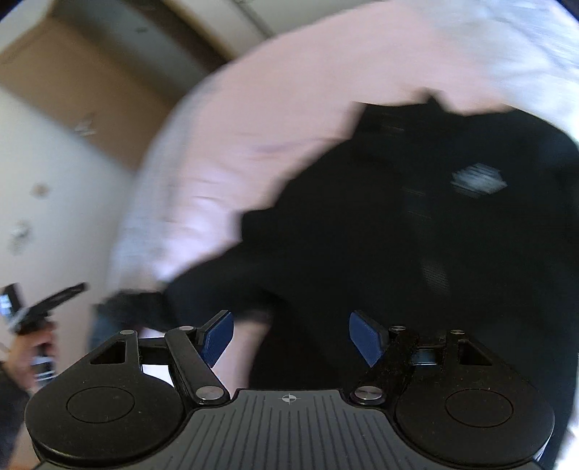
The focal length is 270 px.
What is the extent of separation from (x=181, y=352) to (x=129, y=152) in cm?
232.9

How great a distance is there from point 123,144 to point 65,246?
3.145ft

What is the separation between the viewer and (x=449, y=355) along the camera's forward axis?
7.0 cm

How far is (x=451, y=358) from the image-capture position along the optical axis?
0.224 feet

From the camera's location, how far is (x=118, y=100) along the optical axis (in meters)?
1.688

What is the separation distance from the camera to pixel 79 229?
142.7 centimetres

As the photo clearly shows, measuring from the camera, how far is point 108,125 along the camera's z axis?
162.1cm

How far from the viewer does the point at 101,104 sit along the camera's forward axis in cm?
154.1

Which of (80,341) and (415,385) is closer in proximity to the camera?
(415,385)

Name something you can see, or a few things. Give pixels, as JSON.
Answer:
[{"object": "black fabric garment", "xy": [398, 224]}]

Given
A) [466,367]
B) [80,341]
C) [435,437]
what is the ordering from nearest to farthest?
[435,437] → [466,367] → [80,341]

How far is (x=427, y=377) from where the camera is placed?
6.0cm

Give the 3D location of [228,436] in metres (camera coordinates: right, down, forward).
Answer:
(-0.013, 0.037, 0.044)

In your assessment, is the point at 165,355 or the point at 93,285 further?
the point at 93,285

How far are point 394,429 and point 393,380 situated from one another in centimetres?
1.9

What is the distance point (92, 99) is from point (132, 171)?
30.69 inches

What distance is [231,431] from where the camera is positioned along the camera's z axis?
1.79 inches

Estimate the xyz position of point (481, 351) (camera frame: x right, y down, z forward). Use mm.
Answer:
(63, 33, 69)
